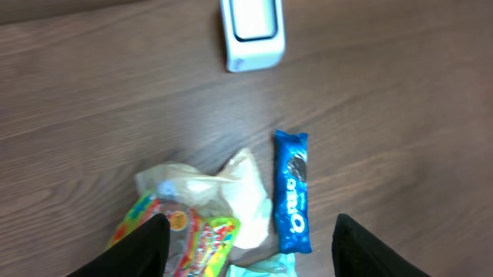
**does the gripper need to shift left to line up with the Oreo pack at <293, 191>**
nope

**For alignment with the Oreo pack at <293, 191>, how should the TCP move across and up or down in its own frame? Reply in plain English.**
To center the Oreo pack at <293, 191> on the tool axis, the gripper moves 0.072 meters right and 0.176 meters down.

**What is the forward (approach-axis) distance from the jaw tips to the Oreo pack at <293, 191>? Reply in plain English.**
Along where the gripper points, the separation between its tips and the Oreo pack at <293, 191> is 0.247 meters.

